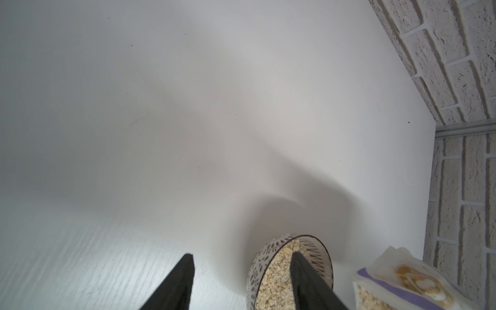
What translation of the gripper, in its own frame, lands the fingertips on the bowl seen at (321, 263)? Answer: 90mm right, 108mm down and 68mm forward
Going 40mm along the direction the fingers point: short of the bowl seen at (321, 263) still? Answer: yes
